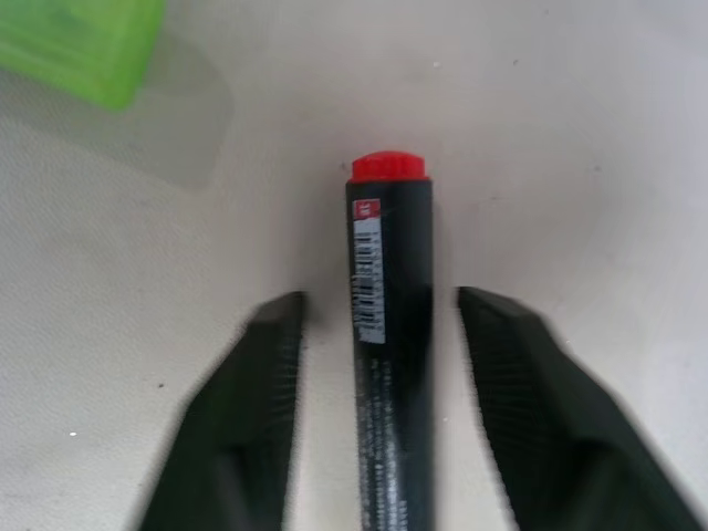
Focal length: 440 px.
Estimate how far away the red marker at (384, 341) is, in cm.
9.1
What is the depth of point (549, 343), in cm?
7.3
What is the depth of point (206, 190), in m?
0.095
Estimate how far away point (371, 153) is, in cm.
9.8
